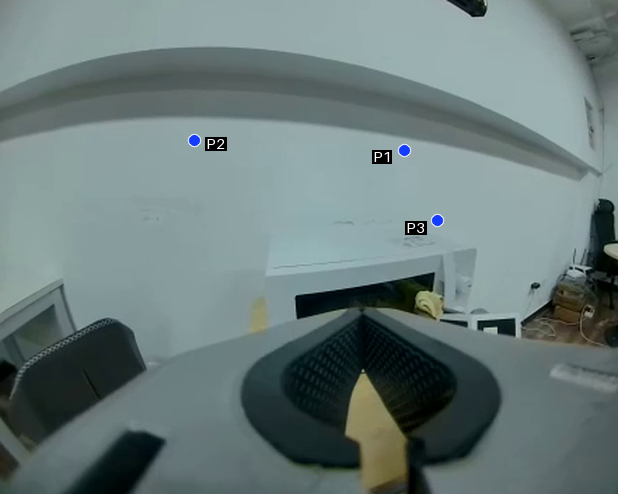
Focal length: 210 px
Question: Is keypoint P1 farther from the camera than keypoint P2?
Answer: yes

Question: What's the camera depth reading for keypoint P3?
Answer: I'd say 31.8 inches.

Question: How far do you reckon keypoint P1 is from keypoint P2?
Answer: Best guess: 29.8 inches.

